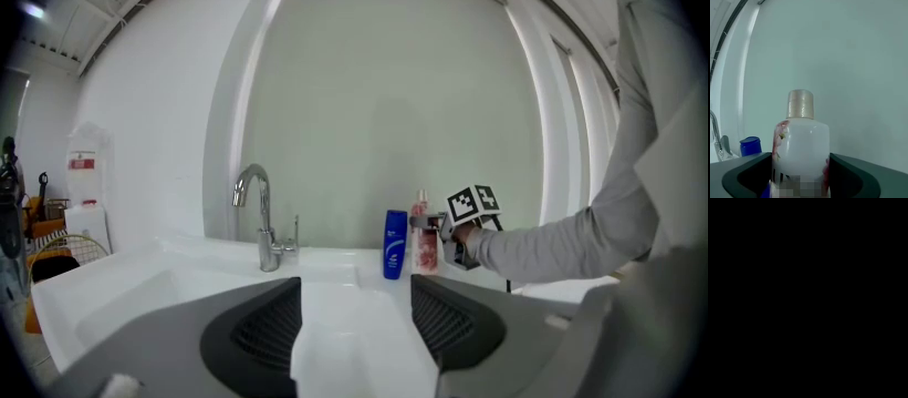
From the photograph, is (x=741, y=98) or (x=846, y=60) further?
(x=741, y=98)

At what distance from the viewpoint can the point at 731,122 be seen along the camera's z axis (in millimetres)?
466

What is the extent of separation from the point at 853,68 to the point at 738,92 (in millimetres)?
724

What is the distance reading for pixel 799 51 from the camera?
329 mm

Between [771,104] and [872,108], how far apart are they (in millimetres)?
368

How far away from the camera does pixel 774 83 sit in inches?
14.77

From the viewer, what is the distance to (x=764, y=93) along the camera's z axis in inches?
15.92

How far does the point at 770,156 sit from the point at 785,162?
0.02 meters

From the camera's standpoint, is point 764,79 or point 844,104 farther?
point 764,79

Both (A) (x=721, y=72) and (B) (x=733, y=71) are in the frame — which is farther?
(B) (x=733, y=71)

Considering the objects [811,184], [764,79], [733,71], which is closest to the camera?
[811,184]

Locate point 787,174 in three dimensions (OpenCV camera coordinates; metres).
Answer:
(-0.017, 0.062, 0.056)

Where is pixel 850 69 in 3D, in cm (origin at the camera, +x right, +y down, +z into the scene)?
(11.4, -8.3, 23.4)

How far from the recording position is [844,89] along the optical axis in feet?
0.77

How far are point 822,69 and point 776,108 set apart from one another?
234mm

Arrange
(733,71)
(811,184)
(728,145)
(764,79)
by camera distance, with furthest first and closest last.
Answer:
(733,71), (764,79), (728,145), (811,184)

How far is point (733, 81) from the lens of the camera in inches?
20.76

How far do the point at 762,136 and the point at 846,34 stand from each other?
540 mm

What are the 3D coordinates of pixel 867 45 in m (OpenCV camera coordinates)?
(0.168, -0.156, 0.215)

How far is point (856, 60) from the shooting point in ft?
0.75

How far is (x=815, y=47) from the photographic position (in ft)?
0.98

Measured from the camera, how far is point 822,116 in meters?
0.25

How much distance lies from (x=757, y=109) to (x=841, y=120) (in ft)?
1.35
